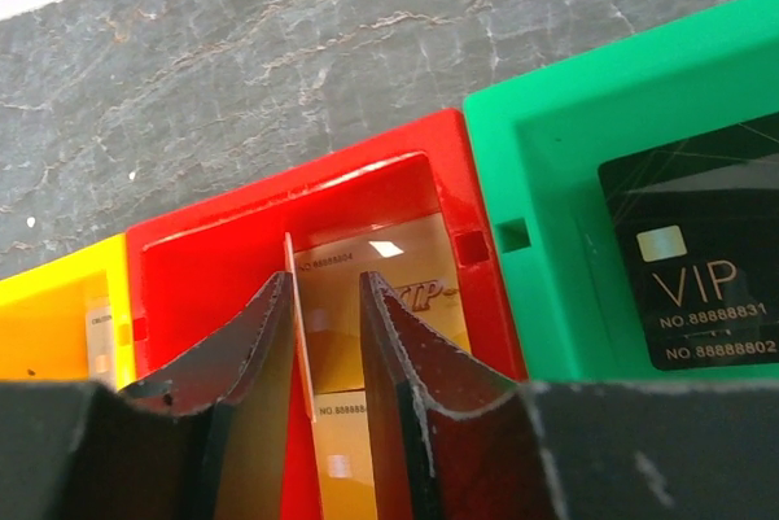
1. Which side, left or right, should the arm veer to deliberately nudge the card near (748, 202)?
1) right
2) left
1) right
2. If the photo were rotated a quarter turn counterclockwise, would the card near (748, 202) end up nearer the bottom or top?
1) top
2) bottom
1) top
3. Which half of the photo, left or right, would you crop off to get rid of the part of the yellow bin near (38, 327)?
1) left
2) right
1) left
